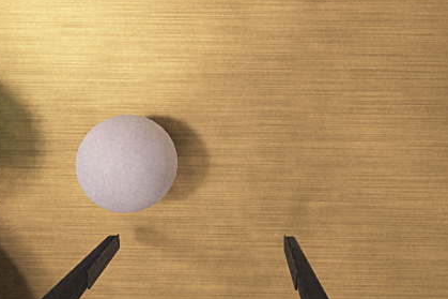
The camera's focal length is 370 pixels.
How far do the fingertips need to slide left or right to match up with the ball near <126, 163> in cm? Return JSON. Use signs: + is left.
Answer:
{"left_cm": 2.4}
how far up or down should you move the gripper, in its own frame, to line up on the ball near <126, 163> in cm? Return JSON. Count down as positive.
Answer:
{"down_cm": -4.0}
